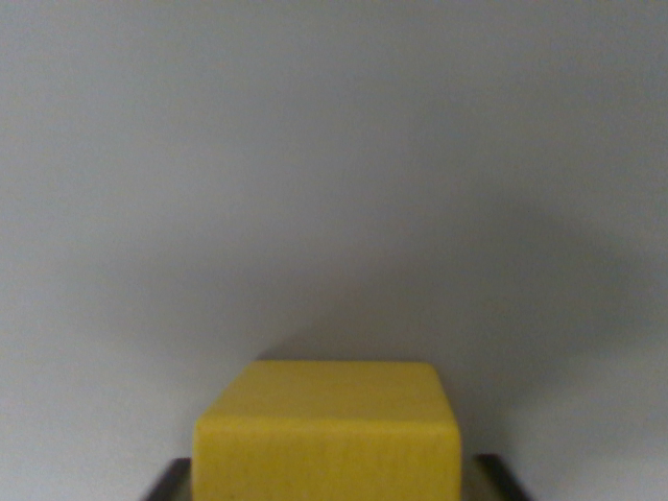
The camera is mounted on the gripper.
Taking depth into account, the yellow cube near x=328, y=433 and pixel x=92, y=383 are seven centimetres apart.
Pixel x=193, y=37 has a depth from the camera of fourteen centimetres.
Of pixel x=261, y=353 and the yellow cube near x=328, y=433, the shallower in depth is the yellow cube near x=328, y=433.
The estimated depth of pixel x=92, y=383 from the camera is fifteen centimetres.
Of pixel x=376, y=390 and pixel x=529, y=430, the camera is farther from pixel x=529, y=430.
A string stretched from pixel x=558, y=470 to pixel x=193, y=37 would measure thirteen centimetres.
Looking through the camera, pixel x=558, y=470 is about fifteen centimetres away.
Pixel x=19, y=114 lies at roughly fifteen centimetres from the camera.
